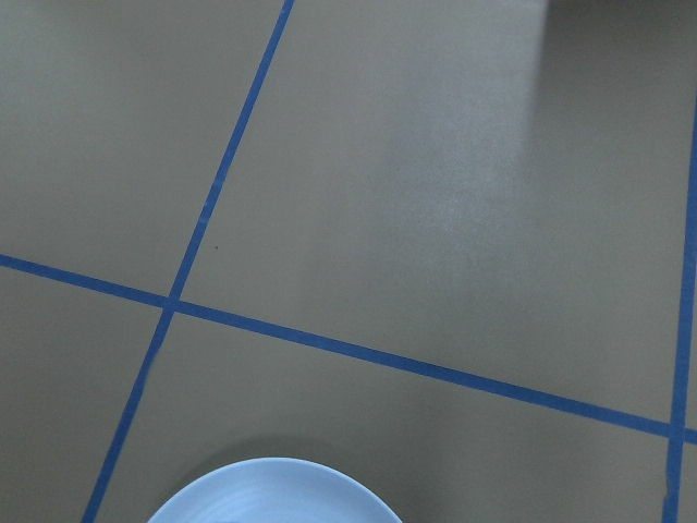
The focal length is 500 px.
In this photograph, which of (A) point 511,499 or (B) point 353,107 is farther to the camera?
(B) point 353,107

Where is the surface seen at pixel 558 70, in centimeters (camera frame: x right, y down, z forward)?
(19.4, -17.7, 47.0)

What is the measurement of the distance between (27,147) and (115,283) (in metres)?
0.180

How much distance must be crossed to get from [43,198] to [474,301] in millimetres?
404

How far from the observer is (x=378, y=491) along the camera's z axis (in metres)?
0.371

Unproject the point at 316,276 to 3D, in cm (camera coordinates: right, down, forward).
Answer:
(-2.8, 1.4, 42.6)

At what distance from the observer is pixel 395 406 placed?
1.274 ft

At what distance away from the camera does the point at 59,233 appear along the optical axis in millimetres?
459

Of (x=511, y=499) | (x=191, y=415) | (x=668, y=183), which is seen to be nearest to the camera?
(x=511, y=499)

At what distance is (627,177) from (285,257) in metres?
0.301

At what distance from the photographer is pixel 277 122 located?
47.7 cm

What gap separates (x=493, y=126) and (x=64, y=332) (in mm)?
417

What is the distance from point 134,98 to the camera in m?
0.499

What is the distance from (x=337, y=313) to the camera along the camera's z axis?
41.5 cm

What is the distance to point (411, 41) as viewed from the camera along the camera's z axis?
49.4cm

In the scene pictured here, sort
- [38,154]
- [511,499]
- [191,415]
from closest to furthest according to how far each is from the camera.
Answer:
[511,499], [191,415], [38,154]

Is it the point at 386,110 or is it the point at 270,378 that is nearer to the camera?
the point at 270,378

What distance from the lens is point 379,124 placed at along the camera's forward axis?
0.467 meters

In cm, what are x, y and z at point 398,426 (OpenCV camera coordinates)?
(3.7, 12.7, 38.4)

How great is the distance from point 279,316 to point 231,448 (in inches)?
4.25

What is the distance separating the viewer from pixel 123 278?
0.440 meters

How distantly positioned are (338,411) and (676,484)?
0.812ft
